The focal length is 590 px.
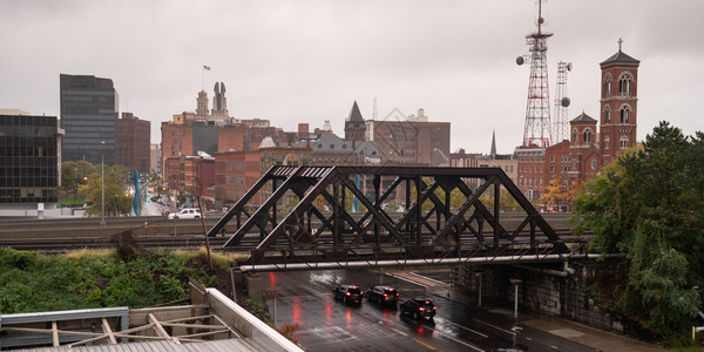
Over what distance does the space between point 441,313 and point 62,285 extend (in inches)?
910

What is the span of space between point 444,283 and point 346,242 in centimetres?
1389

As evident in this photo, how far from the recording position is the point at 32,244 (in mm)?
37125

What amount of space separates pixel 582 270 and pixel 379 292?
13.4 metres

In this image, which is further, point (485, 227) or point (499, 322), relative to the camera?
point (485, 227)

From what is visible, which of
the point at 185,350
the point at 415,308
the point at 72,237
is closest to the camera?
the point at 185,350

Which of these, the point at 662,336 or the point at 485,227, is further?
the point at 485,227

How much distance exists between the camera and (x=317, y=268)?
96.3 ft

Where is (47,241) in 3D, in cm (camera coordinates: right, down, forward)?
(-2022, 432, 3894)

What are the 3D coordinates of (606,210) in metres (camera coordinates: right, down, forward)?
(17.14, 2.34, 39.56)

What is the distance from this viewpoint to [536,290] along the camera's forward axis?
41062 millimetres

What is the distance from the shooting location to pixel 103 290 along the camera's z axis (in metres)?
27.5

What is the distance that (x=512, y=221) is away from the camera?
65.1 m

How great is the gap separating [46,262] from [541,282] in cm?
3086

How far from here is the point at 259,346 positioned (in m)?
14.8

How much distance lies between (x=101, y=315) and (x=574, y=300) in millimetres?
30227

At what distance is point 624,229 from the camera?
3734cm

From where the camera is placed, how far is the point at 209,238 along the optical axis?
37.3 metres

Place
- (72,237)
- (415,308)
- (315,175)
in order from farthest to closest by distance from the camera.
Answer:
(72,237)
(415,308)
(315,175)

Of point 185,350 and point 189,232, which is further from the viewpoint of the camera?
point 189,232

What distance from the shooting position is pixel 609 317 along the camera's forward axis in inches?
1389

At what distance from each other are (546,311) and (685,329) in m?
9.30

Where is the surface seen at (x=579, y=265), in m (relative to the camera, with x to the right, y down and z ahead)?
(14.59, 5.77, 37.69)
